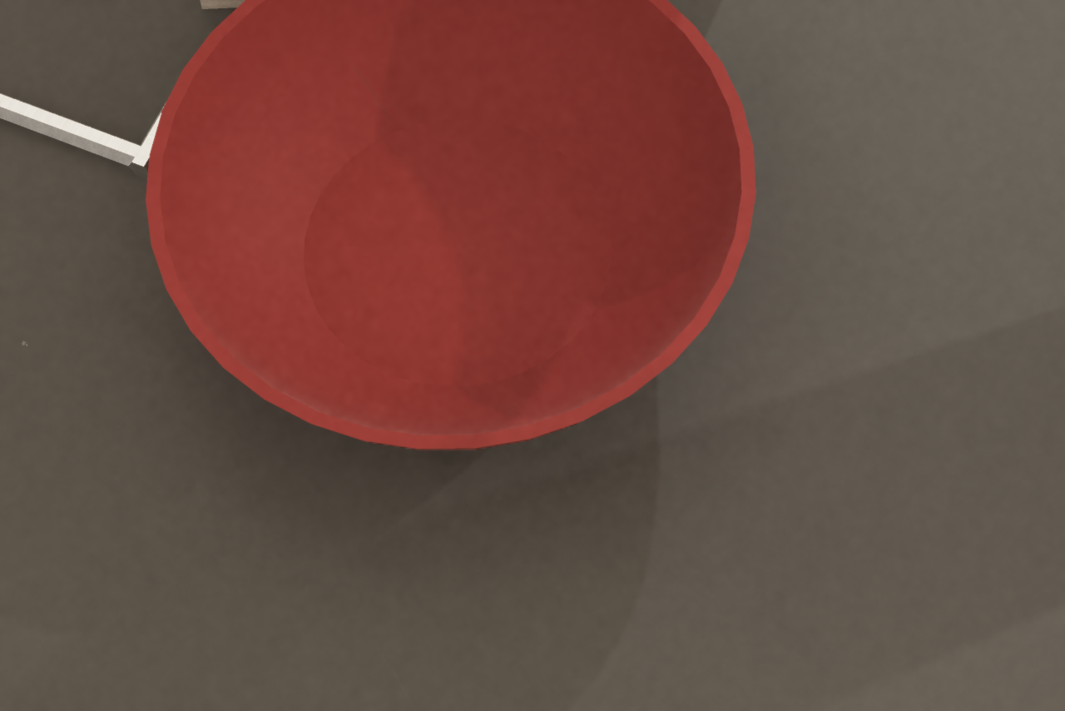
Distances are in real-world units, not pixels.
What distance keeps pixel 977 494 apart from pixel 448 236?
0.425 ft

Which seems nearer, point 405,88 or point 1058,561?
point 1058,561

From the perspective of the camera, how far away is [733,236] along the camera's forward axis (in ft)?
1.710

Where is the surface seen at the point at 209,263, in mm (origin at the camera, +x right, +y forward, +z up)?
(-69, 536, 20)

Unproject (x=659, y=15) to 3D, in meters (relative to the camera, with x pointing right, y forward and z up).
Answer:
(0.028, 0.548, 0.075)

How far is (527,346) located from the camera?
0.545 metres

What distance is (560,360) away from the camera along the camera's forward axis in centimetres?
54.1

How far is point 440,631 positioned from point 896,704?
0.095 meters

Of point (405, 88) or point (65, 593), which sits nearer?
point (65, 593)

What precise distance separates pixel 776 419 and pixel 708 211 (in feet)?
0.155

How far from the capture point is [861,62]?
1.912 feet

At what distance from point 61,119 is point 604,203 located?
0.126 m

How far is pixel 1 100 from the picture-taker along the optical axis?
57.6 cm

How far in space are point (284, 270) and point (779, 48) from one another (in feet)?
0.423

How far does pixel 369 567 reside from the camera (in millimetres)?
526

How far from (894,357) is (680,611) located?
7.7cm

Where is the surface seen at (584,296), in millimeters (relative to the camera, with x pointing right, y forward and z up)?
(11, 551, 13)

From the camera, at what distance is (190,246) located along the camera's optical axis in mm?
533

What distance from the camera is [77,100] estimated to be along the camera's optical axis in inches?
22.92

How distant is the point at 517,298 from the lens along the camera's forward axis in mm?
551
